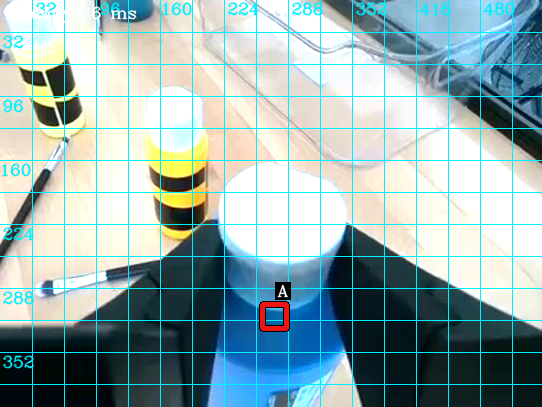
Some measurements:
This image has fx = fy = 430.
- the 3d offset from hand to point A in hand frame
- 0cm to the left; 1cm down; 2cm back
